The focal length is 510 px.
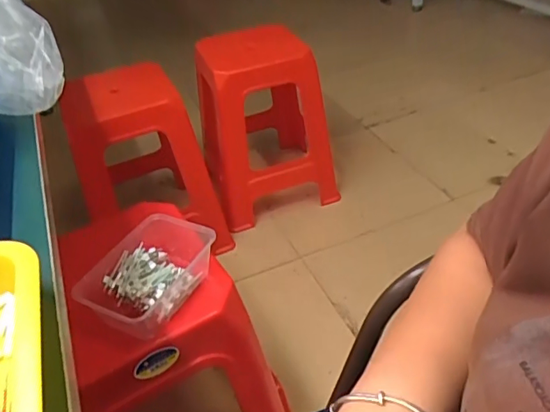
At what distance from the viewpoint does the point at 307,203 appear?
1.470m

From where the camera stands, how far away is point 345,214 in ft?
4.791

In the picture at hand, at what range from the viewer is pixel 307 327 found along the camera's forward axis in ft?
3.717

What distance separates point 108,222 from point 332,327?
1.812 feet

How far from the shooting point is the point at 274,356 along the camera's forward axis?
1.067 metres

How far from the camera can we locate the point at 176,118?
118.6 centimetres

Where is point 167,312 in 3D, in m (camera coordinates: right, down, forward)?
(-0.134, 0.133, 0.636)

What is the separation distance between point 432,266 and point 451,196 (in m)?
1.101

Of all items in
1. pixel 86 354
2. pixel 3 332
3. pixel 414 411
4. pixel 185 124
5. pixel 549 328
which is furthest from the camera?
pixel 185 124

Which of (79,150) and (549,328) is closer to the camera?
(549,328)

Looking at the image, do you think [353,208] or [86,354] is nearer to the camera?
[86,354]

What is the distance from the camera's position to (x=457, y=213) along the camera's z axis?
4.603ft

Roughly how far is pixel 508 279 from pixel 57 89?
19.34 inches

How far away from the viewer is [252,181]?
1388 mm

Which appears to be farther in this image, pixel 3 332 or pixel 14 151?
pixel 14 151

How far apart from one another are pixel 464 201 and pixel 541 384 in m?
1.266

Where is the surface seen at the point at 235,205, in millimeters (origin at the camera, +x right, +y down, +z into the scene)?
(-112, -3, 1458)

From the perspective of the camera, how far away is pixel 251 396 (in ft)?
2.421

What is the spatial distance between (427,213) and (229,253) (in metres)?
0.556

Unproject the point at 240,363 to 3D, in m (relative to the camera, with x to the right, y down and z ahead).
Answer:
(-0.048, 0.218, 0.705)

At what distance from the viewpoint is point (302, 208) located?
1.463m

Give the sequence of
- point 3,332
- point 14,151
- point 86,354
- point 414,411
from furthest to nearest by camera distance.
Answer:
point 86,354, point 14,151, point 3,332, point 414,411

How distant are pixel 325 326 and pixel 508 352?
36.05 inches
